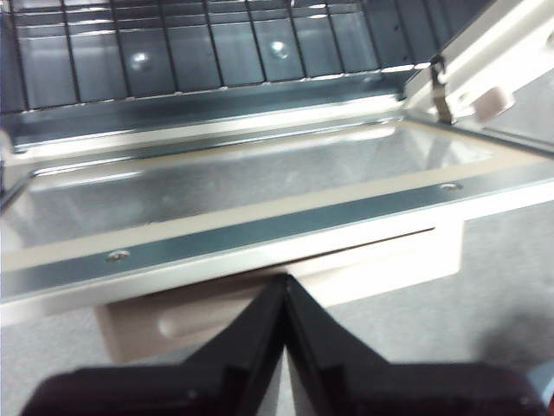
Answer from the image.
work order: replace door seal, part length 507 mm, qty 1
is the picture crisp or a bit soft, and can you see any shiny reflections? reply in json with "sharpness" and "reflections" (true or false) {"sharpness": "a bit soft", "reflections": true}
Depth estimate for the spot at pixel 51,167, please. 23.7 cm.
Estimate the distance from the camera to the spot at pixel 96,45. 25.8 cm.
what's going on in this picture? a black gripper is in front of what looks like an oven with its door hanging open and a wire rack showing inside.
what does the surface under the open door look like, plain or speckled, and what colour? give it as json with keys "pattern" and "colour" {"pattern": "speckled", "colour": "grey"}
Can you tell how far the point @ 284,280 is from the camera? 12.5 cm.
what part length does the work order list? 507 mm
